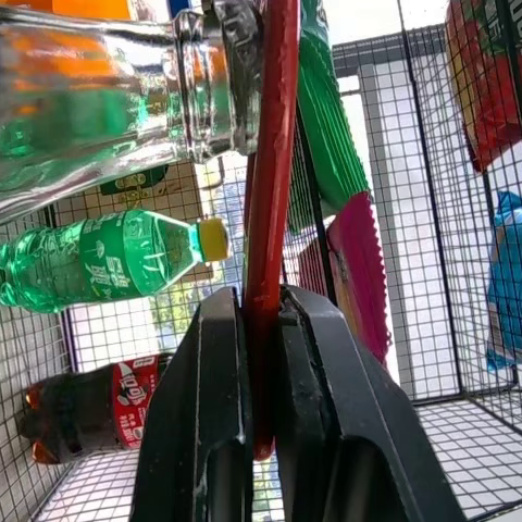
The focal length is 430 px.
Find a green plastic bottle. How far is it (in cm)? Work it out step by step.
Position in the image: (128, 255)
Opposite edges: (4, 276), (226, 237)
Apparent size = √((226 - 4)² + (276 - 237)²) = 225 px
Physical size ≈ 15.5 cm
Depth = focal length × physical size / apparent size = 430 × 15.5 / 225 = 29.6 cm
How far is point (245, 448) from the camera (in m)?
0.058
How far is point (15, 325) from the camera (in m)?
0.311
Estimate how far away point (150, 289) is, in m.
0.284
